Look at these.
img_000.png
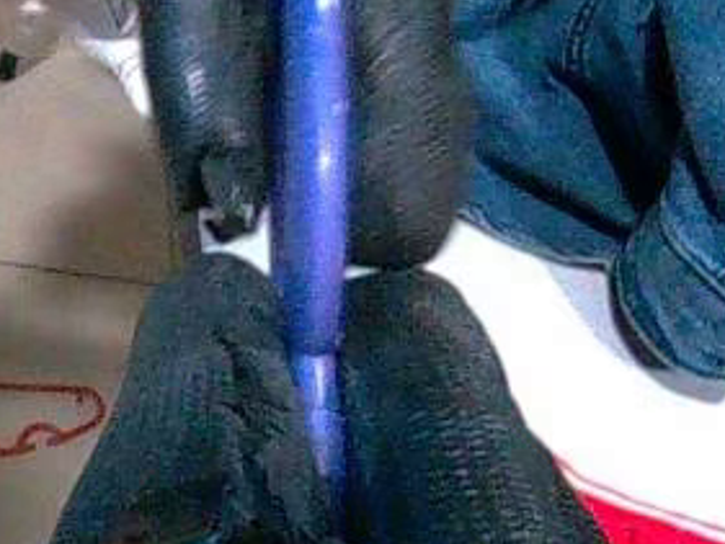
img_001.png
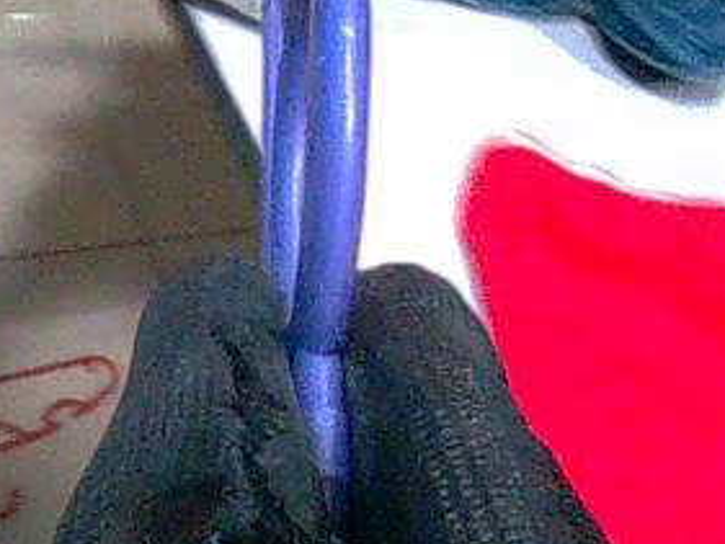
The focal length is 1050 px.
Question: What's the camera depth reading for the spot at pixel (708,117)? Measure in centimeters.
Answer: 41 centimeters

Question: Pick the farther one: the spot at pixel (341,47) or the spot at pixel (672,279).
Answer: the spot at pixel (672,279)

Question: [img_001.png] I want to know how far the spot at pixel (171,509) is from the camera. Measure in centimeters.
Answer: 6 centimeters

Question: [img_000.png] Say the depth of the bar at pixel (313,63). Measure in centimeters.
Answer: 9 centimeters

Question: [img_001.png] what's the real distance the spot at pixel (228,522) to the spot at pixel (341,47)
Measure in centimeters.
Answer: 4 centimeters

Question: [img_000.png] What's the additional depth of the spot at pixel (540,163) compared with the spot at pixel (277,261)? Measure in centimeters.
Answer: 31 centimeters

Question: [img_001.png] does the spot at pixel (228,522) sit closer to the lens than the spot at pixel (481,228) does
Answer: yes

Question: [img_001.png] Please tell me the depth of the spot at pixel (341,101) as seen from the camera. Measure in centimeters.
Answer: 8 centimeters

